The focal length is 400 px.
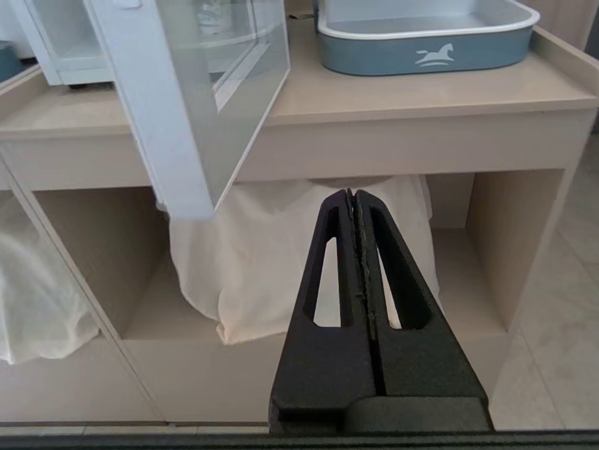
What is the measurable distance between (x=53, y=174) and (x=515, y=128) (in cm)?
65.9

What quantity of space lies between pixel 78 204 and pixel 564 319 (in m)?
1.350

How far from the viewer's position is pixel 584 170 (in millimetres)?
1691

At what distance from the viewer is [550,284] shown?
4.292ft

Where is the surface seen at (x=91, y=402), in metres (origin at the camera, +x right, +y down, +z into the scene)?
(-0.528, 0.451, 1.051)

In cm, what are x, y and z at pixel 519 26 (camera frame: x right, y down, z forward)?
(31.3, -28.2, 55.7)

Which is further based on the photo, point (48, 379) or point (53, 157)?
point (48, 379)

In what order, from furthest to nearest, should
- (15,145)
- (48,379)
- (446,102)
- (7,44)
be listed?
(48,379) → (7,44) → (15,145) → (446,102)

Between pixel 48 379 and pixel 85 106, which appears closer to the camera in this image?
pixel 85 106

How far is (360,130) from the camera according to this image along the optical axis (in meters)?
0.528

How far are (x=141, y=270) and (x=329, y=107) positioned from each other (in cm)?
65.2

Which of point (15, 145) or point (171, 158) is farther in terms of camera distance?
point (15, 145)

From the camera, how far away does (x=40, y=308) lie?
2.924ft

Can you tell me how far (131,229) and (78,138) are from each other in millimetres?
395

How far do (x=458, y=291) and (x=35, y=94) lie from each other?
2.875 ft

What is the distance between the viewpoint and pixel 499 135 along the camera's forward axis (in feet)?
1.725

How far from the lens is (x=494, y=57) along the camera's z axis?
22.70 inches

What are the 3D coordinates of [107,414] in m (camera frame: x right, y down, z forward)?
(-0.508, 0.502, 1.091)

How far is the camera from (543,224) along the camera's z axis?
640mm

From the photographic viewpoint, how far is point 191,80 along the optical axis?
0.937ft

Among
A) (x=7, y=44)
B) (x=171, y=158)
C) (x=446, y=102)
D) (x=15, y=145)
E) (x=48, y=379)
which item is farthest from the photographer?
(x=48, y=379)

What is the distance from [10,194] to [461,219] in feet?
3.598

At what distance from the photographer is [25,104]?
0.639m
